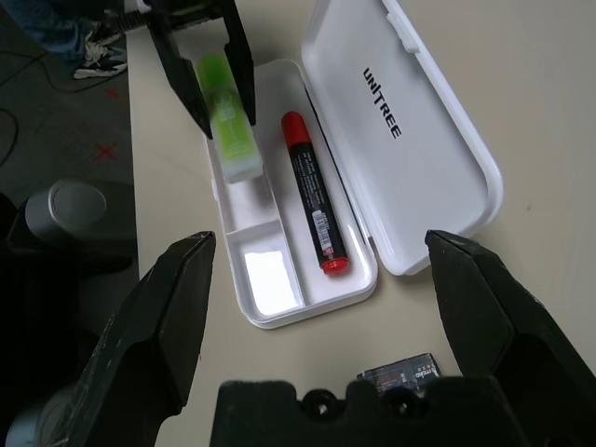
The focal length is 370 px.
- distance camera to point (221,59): 25.1 cm
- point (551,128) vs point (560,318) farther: Point (551,128)
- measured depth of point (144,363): 7.7 cm
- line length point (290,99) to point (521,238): 18.4 cm
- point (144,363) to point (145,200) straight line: 21.1 cm
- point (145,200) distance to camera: 26.8 cm
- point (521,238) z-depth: 21.9 cm
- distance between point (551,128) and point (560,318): 12.8 cm
